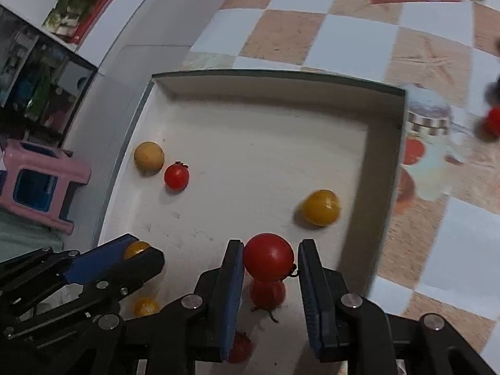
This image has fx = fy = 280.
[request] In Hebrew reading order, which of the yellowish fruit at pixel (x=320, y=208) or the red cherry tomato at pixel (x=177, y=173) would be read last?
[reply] The red cherry tomato
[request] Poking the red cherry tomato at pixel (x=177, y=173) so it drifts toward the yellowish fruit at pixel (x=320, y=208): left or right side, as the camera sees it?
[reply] Left
